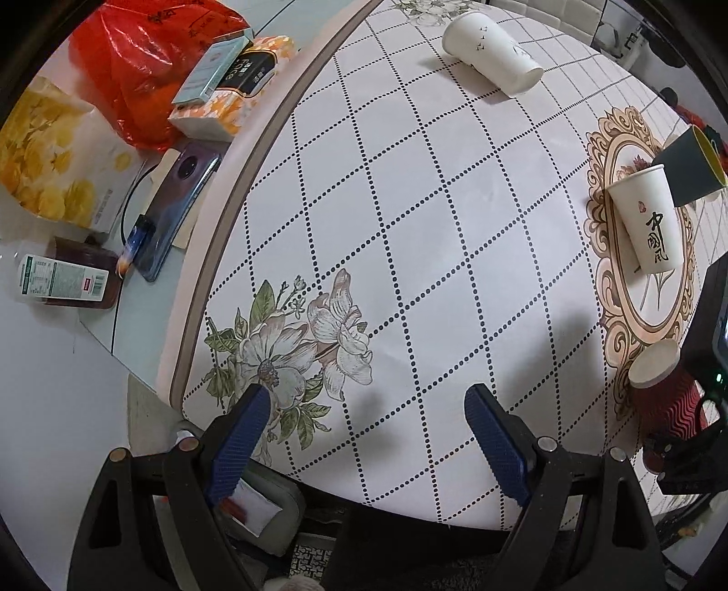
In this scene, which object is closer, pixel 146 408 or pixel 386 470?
pixel 386 470

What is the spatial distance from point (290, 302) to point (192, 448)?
0.153 metres

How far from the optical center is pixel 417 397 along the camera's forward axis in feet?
0.640

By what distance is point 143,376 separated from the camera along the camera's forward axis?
0.784 feet

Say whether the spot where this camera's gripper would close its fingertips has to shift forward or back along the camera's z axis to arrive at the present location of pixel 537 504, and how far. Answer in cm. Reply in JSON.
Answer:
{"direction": "back", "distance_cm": 8.5}

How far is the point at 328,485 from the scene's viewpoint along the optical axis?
0.199 m

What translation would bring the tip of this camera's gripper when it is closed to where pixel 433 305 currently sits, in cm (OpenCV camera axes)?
(4.9, -3.7, 6.6)

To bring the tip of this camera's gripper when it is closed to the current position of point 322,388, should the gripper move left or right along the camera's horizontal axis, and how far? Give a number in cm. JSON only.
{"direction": "left", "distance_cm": 3.3}

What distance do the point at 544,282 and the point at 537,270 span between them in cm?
1.1

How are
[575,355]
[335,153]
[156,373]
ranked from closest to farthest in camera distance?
[575,355], [335,153], [156,373]

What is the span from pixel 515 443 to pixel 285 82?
0.353 metres

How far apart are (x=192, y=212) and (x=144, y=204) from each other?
10.8 centimetres

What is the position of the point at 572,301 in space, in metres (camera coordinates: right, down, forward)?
(0.166, -0.006, 0.180)

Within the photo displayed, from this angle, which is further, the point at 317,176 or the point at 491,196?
the point at 317,176

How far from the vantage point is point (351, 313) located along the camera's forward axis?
20.5cm

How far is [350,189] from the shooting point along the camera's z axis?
210 mm

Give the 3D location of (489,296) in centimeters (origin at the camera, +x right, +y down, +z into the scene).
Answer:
(9.1, -0.9, 19.1)

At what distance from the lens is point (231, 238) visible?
0.224 m

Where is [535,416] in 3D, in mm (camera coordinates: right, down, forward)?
(135, 86, 180)

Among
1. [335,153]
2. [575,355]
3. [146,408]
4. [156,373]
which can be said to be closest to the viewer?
[575,355]

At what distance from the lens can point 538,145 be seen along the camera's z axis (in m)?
0.188

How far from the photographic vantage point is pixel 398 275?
201mm

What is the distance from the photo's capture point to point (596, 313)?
0.176 meters

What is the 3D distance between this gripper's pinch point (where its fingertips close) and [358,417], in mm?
84

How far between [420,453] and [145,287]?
32.4 centimetres

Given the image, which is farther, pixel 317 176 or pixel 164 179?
pixel 164 179

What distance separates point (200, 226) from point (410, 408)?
0.247 m
